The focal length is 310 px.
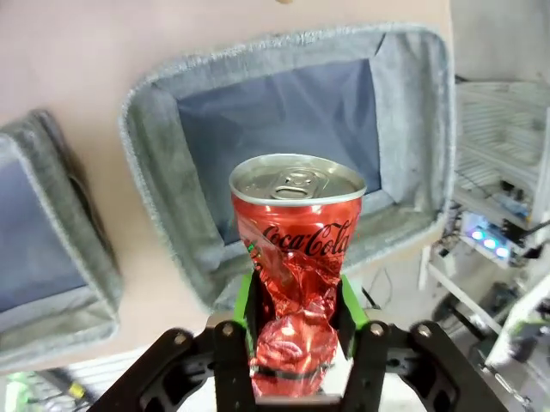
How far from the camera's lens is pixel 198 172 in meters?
0.289

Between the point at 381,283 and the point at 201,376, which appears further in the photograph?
the point at 381,283

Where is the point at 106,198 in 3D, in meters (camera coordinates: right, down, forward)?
(-0.170, -0.013, 0.274)

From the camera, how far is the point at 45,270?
274 mm

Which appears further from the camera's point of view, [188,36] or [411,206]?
[411,206]

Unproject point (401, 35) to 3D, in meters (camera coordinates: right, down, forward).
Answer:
(0.124, -0.178, 0.263)

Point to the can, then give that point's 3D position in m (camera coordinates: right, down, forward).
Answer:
[296, 245], at (0.007, 0.013, 0.121)

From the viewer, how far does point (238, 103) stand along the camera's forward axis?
0.274m

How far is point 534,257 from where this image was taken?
1954mm

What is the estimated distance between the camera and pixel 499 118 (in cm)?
143.1

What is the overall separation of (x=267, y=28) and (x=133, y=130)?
16.0cm

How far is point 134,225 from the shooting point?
29.6 cm

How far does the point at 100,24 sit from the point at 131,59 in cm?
4.7

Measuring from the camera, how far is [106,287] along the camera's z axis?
0.847 feet

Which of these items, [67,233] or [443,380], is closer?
[443,380]

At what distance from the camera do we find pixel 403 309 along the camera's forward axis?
2.092m

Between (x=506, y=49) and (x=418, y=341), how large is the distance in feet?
7.089

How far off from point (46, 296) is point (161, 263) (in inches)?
6.16
